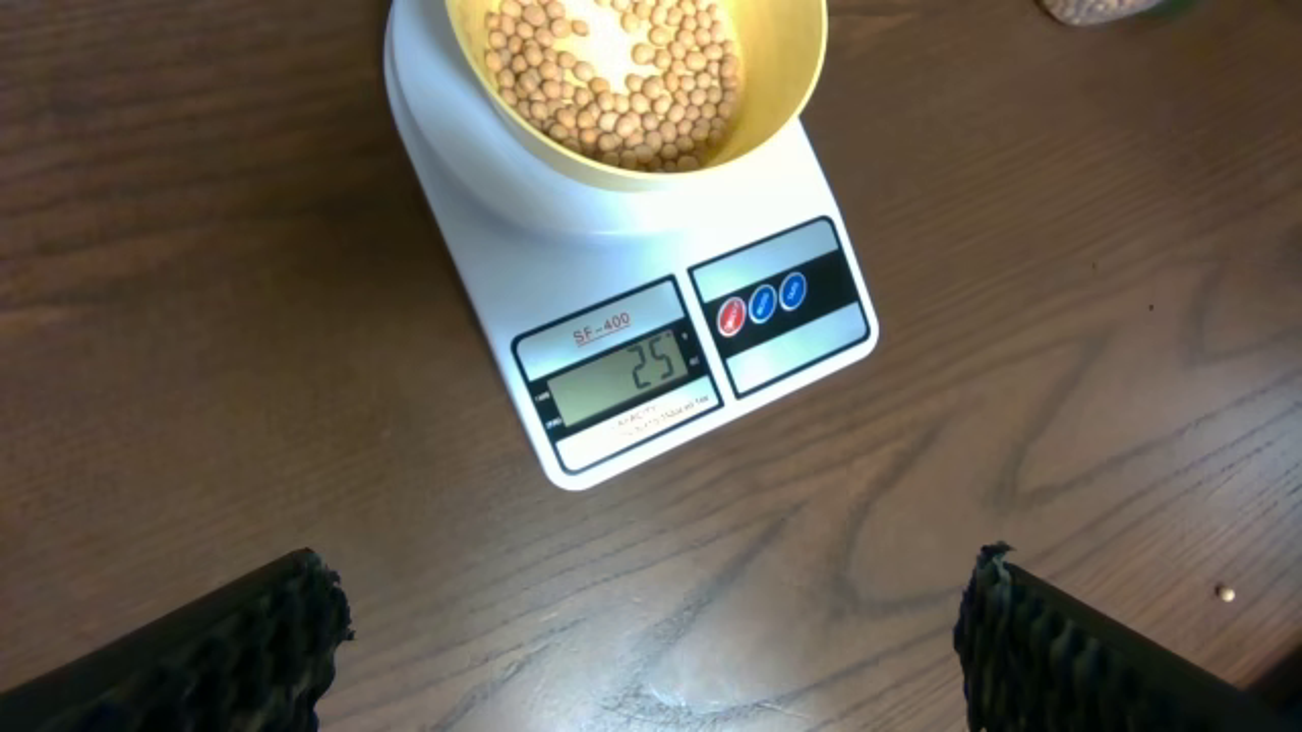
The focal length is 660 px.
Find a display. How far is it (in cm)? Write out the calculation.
Pixel: (607, 383)
Endpoints: (555, 404), (680, 350)
Span in the image = √((680 - 555)² + (404 - 350)²) = 136 px
True span ≈ 5.2 cm
Distance from the camera = focal length × true span / span in the image = 660 × 5.2 / 136 = 25.2 cm
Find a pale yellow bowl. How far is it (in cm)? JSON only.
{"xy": [798, 41], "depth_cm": 21.9}
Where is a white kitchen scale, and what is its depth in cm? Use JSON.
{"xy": [672, 303], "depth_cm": 25.5}
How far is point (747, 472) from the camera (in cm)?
27.7
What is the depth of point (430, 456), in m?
0.25
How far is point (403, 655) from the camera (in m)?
0.24
